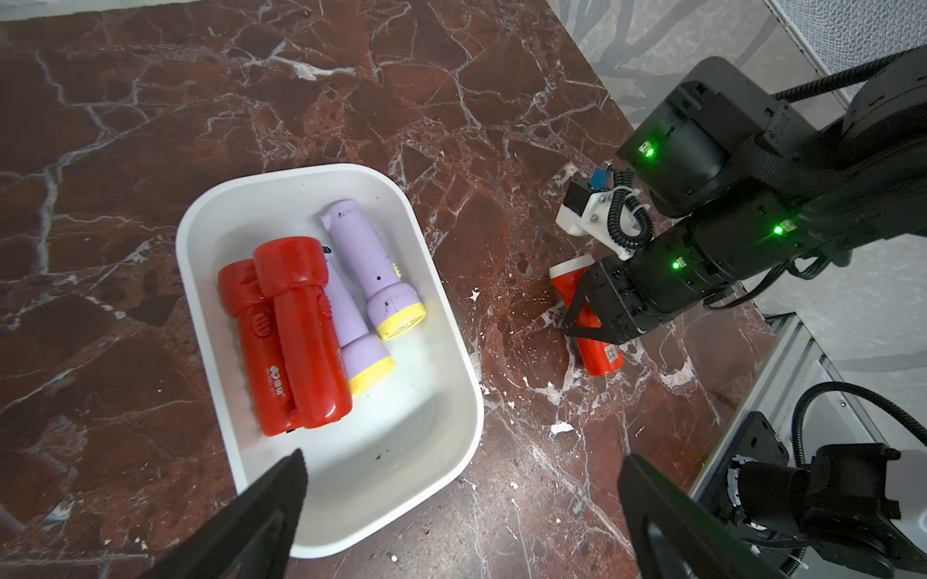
Q1. Suppose the red flashlight located at (599, 354) is slid to the left in the camera's view while the gripper stays still. Relative to the gripper, is the red flashlight located at (599, 354) moving away from it or toward it?
1) away from it
2) toward it
A1. 2

Q2. Gripper's trailing side when heading for the red flashlight located at (599, 354), camera view: right or left?
1) left
2) right
A2. 1

